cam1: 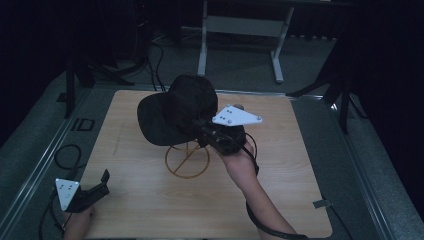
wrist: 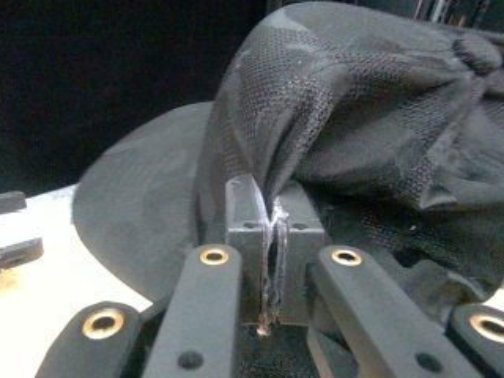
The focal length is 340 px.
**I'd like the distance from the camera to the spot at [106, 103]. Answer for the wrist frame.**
114.2 centimetres

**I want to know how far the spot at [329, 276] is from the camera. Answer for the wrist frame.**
6.8 centimetres

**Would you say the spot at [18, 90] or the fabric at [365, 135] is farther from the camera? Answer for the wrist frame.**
The spot at [18, 90]

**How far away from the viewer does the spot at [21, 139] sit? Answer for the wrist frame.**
99.4 centimetres

